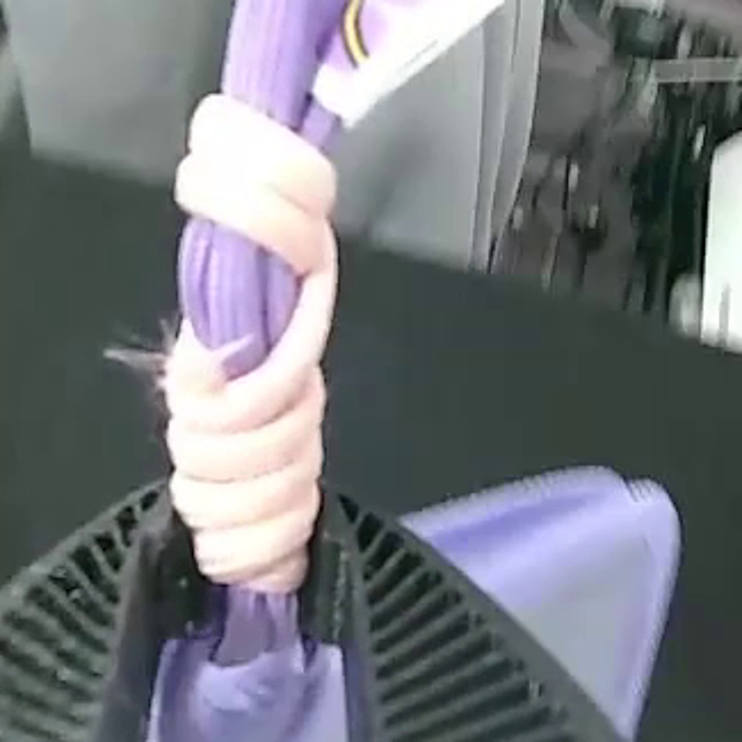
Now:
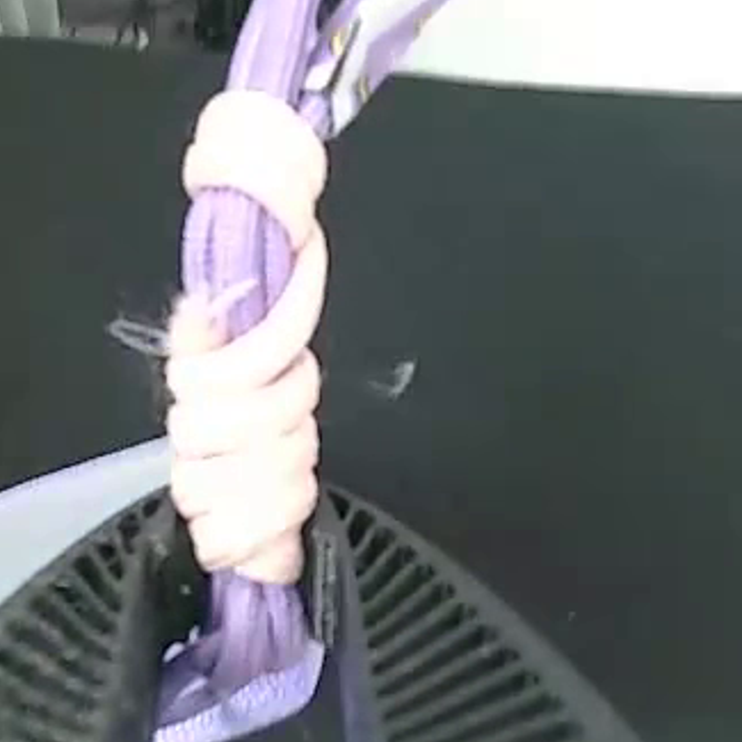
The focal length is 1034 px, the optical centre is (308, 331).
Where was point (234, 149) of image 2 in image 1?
moved
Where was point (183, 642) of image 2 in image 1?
moved
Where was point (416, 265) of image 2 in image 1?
out of view
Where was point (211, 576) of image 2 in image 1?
moved
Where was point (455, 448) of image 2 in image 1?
out of view
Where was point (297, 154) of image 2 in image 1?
moved
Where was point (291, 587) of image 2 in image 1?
moved
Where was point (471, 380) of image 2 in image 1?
out of view
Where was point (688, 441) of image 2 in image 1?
out of view
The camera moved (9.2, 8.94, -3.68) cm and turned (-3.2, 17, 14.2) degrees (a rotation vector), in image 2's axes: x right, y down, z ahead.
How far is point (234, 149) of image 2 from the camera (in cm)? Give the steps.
In image 1: it moved, so can't triangulate
Depth by eye ≈ 11.2 cm
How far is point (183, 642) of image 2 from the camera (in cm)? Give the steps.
In image 1: it moved, so can't triangulate
Depth by eye ≈ 12.8 cm
